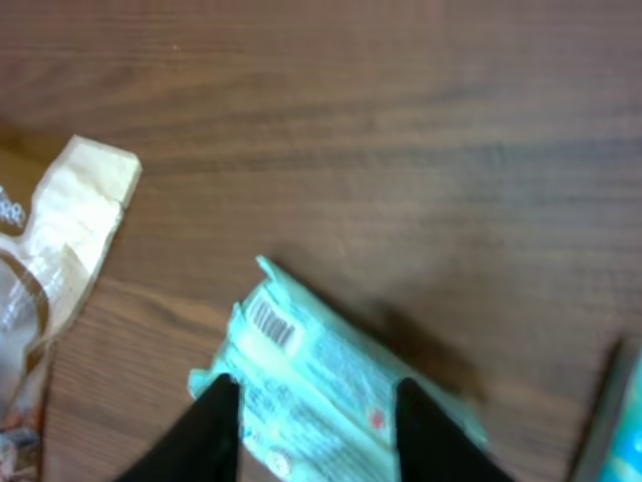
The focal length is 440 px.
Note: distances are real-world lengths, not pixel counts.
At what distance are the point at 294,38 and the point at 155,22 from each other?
8.4 centimetres

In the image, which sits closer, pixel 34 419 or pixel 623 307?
pixel 623 307

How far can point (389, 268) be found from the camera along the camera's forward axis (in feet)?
0.642

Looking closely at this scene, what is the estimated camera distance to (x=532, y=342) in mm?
177

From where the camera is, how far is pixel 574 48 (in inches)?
6.81

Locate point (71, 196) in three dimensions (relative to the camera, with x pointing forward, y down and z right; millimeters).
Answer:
(234, -24, -134)

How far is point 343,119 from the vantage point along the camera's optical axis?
20.3 cm

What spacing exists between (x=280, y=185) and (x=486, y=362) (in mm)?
123

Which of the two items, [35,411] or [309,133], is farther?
[35,411]

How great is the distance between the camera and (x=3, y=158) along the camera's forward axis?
24.2 centimetres

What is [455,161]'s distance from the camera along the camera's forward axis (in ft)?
0.614

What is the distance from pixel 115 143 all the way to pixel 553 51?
0.223m

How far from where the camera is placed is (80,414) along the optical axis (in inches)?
9.82

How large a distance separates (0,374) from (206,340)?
11.2 centimetres

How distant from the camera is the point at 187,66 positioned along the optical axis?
23.0 centimetres

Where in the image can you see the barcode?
[269,326]

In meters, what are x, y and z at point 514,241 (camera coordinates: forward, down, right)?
(0.180, 0.000, 0.081)
